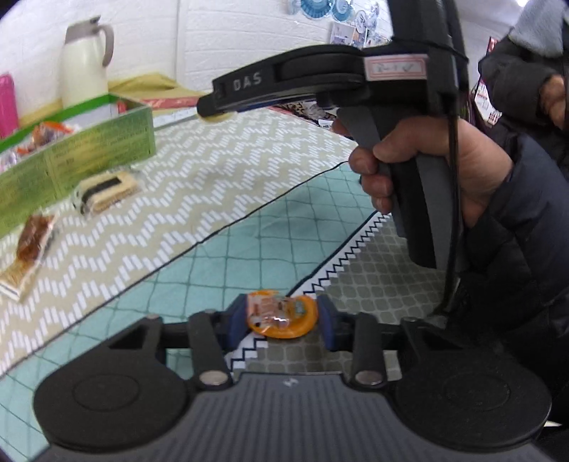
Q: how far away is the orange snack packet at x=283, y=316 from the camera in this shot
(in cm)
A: About 15.3 centimetres.
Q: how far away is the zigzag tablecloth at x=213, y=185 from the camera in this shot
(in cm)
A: About 27.2 centimetres.
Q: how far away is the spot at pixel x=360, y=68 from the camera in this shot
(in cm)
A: About 10.2 centimetres.
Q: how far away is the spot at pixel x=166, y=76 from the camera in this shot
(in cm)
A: About 66.6 centimetres.
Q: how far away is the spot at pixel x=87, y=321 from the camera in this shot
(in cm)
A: About 13.5 centimetres.
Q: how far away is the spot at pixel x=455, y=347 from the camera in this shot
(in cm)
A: About 7.1 centimetres.
